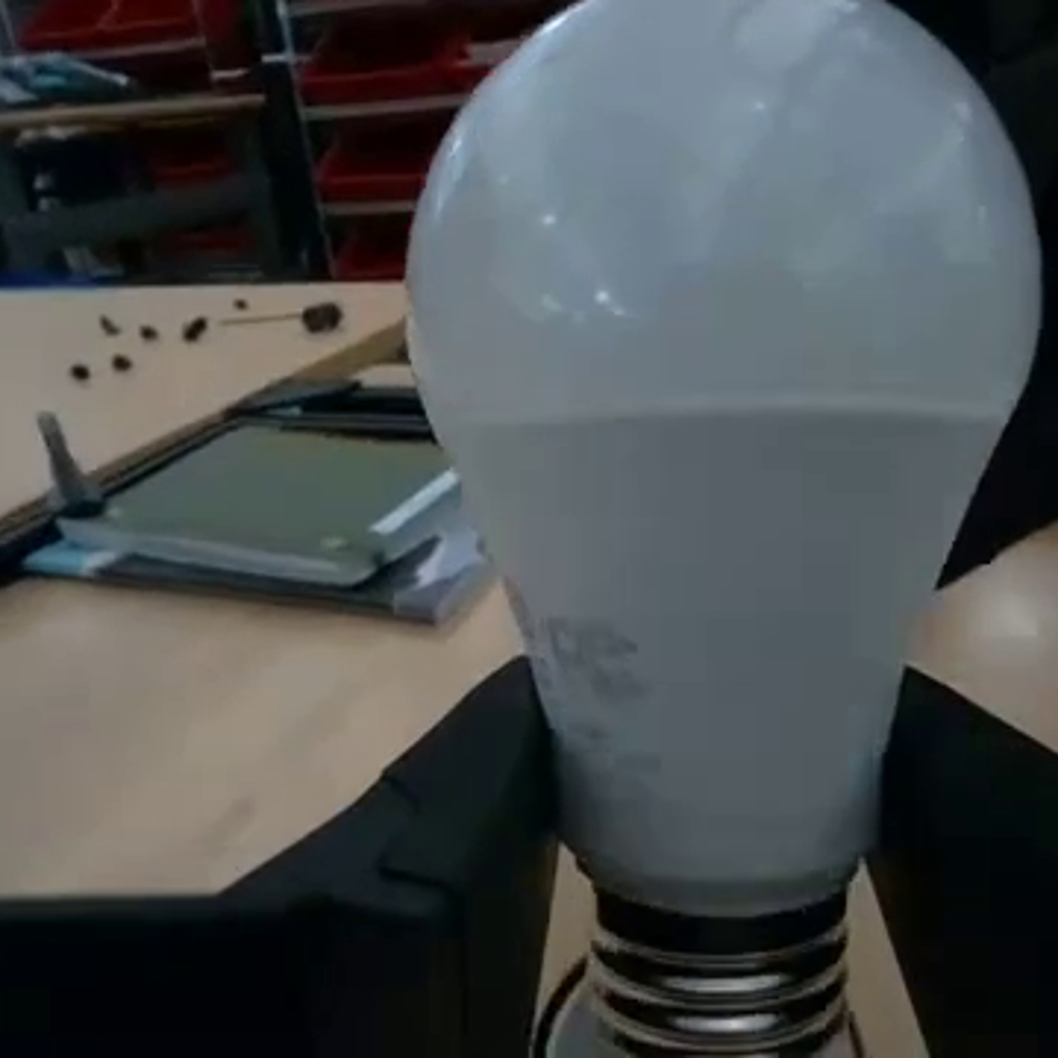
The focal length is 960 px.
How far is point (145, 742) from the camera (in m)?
0.32
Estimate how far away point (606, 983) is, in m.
0.10
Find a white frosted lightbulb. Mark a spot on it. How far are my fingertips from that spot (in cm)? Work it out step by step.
Where the fingertips would meet: pixel (708, 702), depth: about 11.0 cm
White frosted lightbulb: pixel (727, 239), depth: about 6.5 cm
Forward = object depth - fingertip depth = 6.5 - 11.0 = -4.5 cm
Right of the fingertips: about -0.3 cm
Down from the fingertips: about -4.0 cm
Straight-line distance = sqrt(forward^2 + right^2 + down^2) = sqrt((-4.5)^2 + (-0.3)^2 + (-4.0)^2) = 6.0 cm
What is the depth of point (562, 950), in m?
0.23
